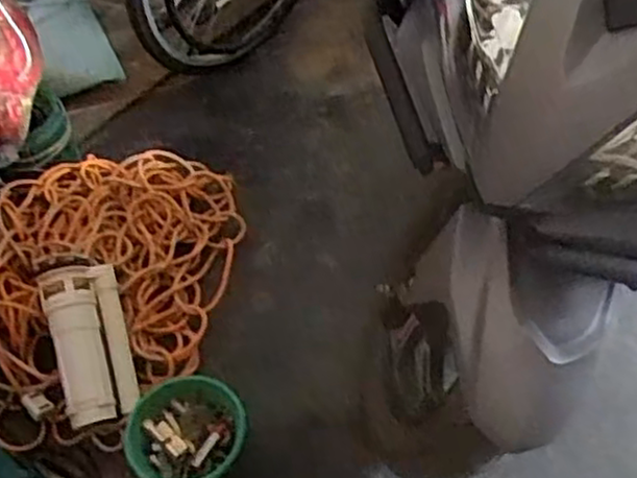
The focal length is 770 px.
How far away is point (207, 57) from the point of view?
152.9cm

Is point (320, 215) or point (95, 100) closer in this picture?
point (320, 215)

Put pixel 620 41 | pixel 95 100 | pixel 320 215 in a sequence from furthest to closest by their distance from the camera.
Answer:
pixel 95 100, pixel 320 215, pixel 620 41

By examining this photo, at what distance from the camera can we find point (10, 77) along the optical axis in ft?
4.264

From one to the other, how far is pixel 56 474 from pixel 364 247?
0.612 meters

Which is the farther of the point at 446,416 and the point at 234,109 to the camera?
the point at 234,109

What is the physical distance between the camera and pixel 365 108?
153.7 centimetres

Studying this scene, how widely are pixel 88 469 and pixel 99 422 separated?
0.100 metres

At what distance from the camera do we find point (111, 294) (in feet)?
3.967

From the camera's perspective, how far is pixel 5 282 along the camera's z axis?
1216 mm

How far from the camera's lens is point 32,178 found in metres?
1.377

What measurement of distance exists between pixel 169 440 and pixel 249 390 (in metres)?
0.177

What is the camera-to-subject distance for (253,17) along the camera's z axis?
1.741 meters

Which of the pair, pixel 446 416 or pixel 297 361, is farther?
pixel 297 361

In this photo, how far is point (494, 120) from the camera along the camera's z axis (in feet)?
2.118

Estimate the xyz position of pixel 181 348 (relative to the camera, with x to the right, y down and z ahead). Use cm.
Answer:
(-21.7, 17.3, 123.0)

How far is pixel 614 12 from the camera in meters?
0.605

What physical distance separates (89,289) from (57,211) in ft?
0.821

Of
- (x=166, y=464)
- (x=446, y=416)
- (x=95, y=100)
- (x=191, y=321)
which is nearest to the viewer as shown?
(x=446, y=416)

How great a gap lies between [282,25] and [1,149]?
67.2 cm

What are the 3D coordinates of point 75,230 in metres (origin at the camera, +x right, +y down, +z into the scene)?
(-0.414, -0.015, 1.323)

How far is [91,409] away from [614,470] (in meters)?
0.756

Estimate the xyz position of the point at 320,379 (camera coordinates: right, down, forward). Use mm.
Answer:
(3, 231, 1276)
